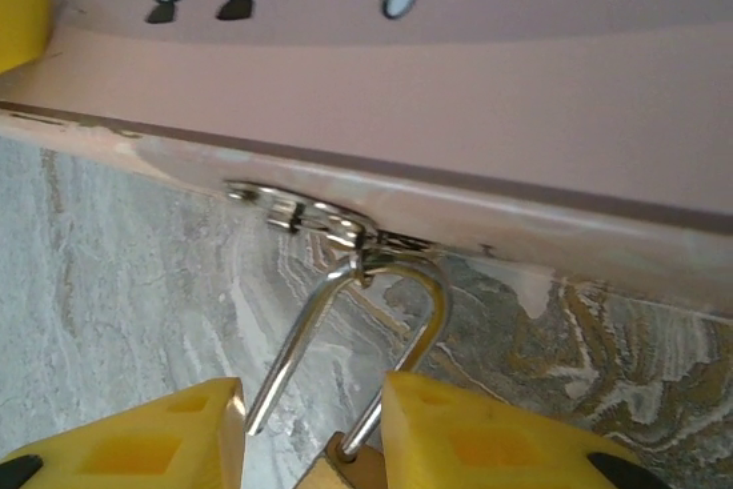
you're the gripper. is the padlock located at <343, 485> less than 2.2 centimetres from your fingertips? Nope.
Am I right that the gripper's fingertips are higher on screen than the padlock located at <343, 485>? Yep.
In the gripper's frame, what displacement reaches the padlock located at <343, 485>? Right by 0.7 centimetres, down by 3.2 centimetres, forward by 0.6 centimetres.
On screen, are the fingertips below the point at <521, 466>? Nope.
